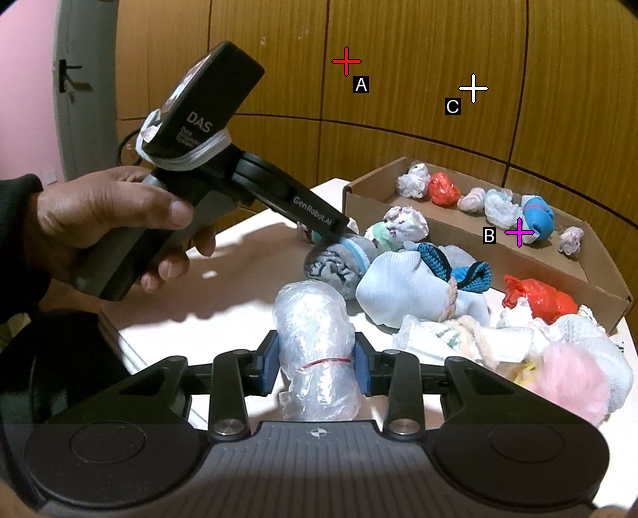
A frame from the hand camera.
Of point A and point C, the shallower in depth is point C.
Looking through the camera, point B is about 14.4 inches away.
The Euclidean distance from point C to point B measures 8.6 inches.
